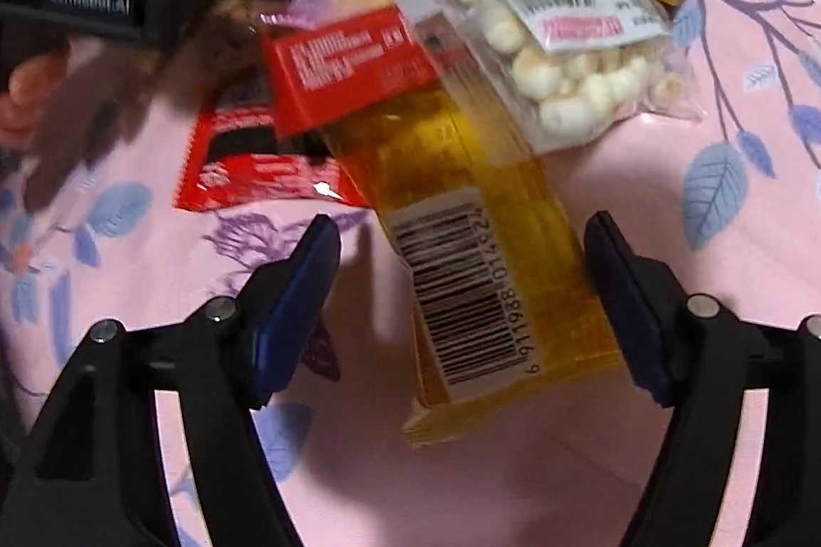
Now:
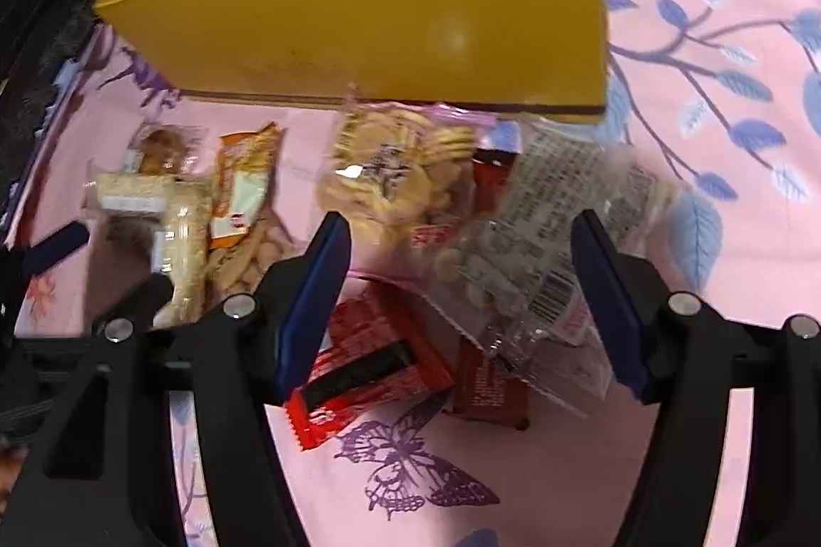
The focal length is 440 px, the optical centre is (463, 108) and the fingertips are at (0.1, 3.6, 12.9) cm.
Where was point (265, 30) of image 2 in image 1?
out of view
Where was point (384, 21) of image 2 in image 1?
out of view
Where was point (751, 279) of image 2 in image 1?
[755, 270]
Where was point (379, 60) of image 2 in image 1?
out of view
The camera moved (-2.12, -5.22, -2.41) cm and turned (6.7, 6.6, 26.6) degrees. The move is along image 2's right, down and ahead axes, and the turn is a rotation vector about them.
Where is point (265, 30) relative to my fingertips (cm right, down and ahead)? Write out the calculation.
Same point in image 1: out of view, so can't triangulate
Depth by eye ≈ 20.0 cm
Right of the camera ≈ -9.8 cm
Down from the camera ≈ -3.9 cm
Offset = (right, down, depth) - fingertips = (-9.8, -3.9, 20.0) - (0.1, 3.6, 12.9) = (-9.9, -7.5, 7.1) cm
Between the fingers? no
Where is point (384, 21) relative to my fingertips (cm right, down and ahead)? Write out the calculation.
Same point in image 1: out of view, so can't triangulate
Depth by eye ≈ 17.6 cm
Right of the camera = (x - centre x) * depth / focal length = (384 - 463) * 17.6 / 440 = -3.2 cm
Down from the camera = (y - centre y) * depth / focal length = (21 - 108) * 17.6 / 440 = -3.5 cm
Offset = (right, down, depth) - fingertips = (-3.2, -3.5, 17.6) - (0.1, 3.6, 12.9) = (-3.3, -7.1, 4.7) cm
Between the fingers? no
